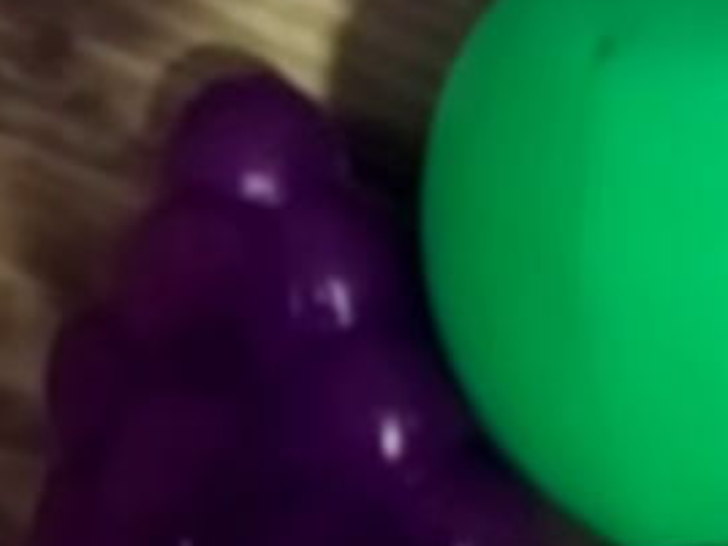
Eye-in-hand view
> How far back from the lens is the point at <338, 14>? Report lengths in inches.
5.1in
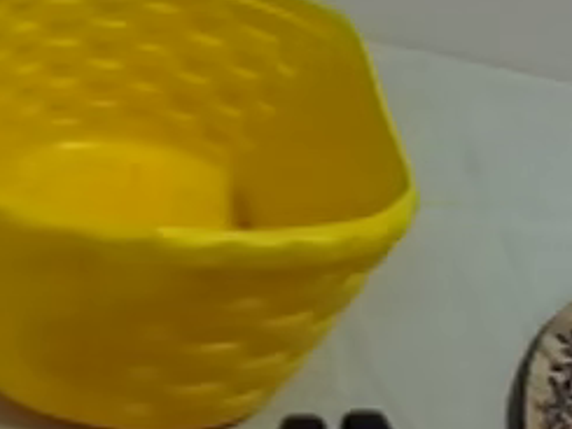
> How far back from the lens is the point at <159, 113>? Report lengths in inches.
19.8in
